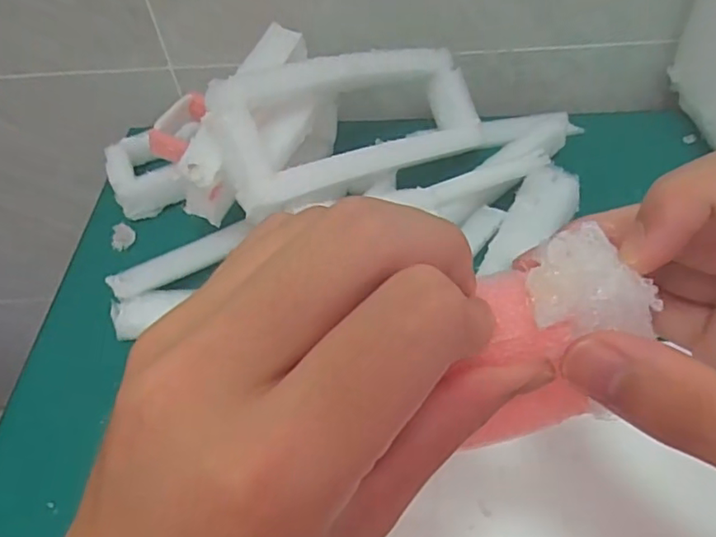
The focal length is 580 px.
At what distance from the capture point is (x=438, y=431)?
137mm

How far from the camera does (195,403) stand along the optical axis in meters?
0.10

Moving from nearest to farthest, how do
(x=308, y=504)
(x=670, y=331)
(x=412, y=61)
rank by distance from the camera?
(x=308, y=504) → (x=670, y=331) → (x=412, y=61)

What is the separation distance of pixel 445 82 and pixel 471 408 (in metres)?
0.45

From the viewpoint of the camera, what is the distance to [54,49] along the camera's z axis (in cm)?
60.0

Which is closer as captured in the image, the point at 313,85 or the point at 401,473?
the point at 401,473

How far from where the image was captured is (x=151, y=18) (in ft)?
1.87

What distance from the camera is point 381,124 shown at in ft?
1.96

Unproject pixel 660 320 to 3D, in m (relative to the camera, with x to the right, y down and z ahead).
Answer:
(0.098, 0.017, 0.188)

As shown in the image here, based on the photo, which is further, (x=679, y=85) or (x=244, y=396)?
(x=679, y=85)

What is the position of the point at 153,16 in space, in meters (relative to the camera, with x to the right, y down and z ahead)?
(-0.199, -0.245, 0.568)

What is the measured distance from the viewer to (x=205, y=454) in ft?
0.30

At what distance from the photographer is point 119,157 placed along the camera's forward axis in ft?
1.79

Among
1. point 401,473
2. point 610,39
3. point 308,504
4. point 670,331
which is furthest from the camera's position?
point 610,39

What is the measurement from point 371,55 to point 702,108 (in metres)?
0.31

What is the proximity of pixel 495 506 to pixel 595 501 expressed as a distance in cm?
6.0

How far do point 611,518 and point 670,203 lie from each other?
0.28 meters

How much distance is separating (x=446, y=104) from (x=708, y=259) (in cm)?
40.5

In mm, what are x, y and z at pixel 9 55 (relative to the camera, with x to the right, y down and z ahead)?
(-360, -220, 604)

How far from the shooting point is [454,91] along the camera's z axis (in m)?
0.53

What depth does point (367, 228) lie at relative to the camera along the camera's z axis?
0.11m

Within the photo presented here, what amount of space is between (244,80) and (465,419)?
0.34 m

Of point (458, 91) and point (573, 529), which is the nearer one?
point (573, 529)
